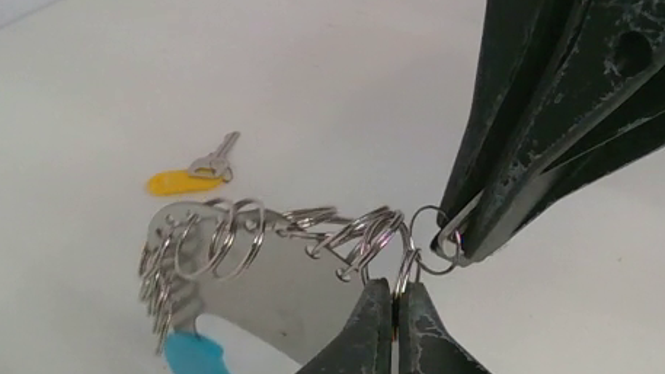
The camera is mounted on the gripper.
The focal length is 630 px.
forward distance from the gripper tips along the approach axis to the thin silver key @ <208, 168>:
20.3 centimetres.
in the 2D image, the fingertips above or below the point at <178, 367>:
Above.
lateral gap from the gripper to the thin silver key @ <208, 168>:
Left: 12.3 centimetres.
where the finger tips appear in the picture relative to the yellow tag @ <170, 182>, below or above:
Below.
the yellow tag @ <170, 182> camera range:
39.6 centimetres.
